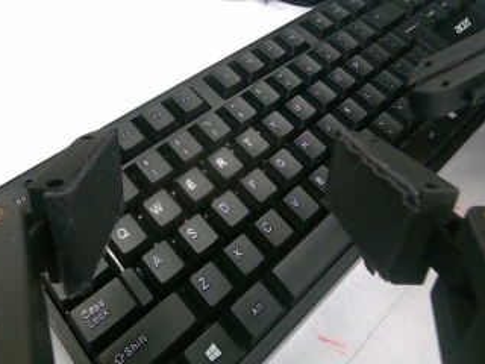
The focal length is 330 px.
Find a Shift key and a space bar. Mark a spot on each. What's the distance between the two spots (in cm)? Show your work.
Shift key: pixel (147, 342), depth ≈ 12.2 cm
Space bar: pixel (300, 269), depth ≈ 14.1 cm
Offset in the image plane ≈ 6.6 cm
Depth offset = 14.1 - 12.2 = 1.9 cm
Straight-line distance = √(offset in the image plane² + depth offset²) = √(6.6² + 1.9²) = 6.9 cm
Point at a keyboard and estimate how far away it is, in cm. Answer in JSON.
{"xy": [231, 254], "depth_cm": 14.0}
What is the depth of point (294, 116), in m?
0.178
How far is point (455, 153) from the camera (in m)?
0.203
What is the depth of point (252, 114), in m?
0.174
